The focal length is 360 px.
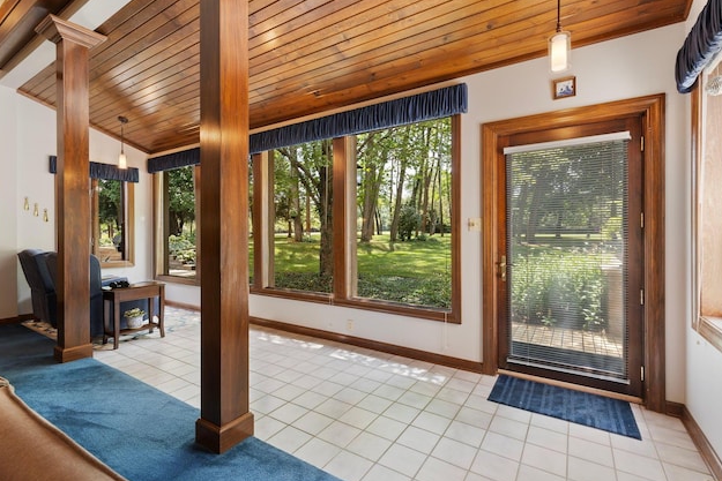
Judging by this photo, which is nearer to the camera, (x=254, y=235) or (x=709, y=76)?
(x=709, y=76)

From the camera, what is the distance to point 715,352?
1.90 m

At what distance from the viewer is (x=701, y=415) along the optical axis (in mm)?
2066

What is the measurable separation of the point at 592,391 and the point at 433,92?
2.78 meters

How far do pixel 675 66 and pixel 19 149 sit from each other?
278 inches

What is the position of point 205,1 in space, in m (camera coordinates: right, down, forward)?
(-0.90, -1.38, 2.06)

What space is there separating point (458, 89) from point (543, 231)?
142 centimetres

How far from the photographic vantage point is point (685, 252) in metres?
2.35

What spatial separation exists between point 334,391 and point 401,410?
57 cm

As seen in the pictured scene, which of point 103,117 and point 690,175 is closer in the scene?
point 690,175

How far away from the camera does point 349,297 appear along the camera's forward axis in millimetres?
4017

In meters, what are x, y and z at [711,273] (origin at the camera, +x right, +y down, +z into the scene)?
(2.01, 0.19, 2.05)

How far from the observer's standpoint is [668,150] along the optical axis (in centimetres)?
243

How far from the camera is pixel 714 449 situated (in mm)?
1874

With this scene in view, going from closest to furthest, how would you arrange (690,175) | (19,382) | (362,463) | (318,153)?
(362,463)
(690,175)
(19,382)
(318,153)

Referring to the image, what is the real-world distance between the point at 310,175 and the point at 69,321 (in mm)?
2860

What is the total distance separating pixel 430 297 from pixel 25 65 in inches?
202

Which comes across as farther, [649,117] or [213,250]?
[649,117]

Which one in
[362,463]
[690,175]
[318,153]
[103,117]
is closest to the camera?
[362,463]

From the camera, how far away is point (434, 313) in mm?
3391

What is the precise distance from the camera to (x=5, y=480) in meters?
0.61

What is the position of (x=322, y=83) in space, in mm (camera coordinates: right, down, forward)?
(-389, -1603, 3634)

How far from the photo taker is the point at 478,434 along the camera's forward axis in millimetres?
2198
